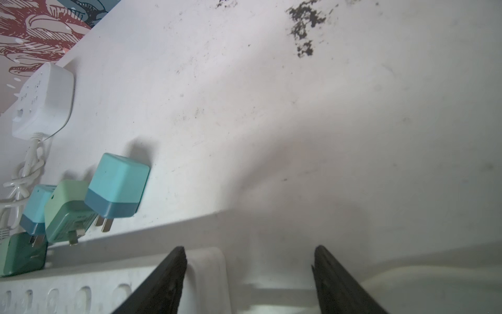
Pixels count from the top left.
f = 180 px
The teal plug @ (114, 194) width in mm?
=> 44 mm
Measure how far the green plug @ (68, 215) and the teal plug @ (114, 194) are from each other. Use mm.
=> 68 mm
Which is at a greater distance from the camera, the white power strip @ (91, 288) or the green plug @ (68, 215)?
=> the green plug
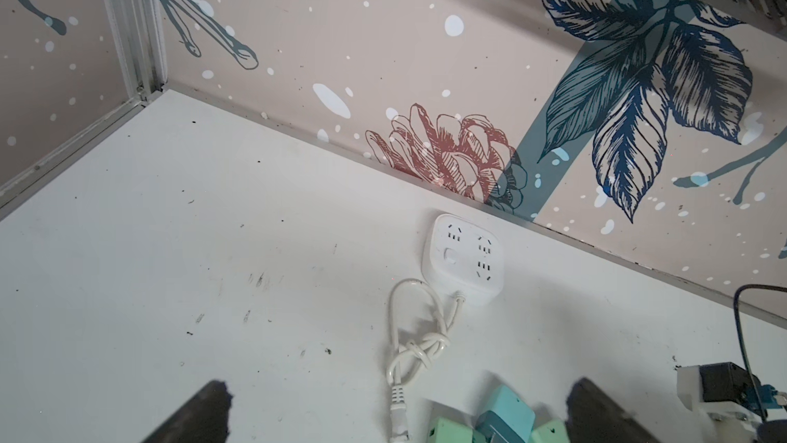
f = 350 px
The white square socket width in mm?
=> 103 mm
